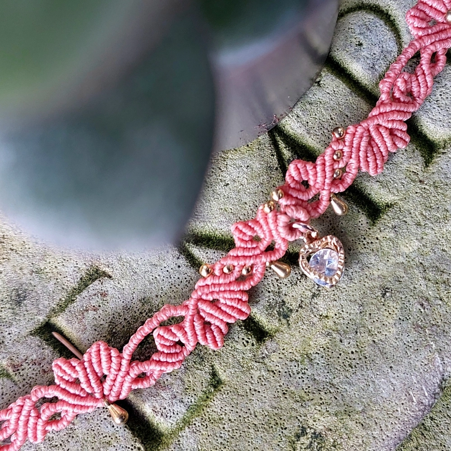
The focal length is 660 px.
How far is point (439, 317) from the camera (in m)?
0.109
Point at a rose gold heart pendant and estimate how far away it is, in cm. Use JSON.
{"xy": [322, 259], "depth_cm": 10.8}
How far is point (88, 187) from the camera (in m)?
0.100
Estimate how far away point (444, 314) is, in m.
0.109
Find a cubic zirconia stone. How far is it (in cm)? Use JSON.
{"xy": [324, 264], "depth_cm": 10.8}
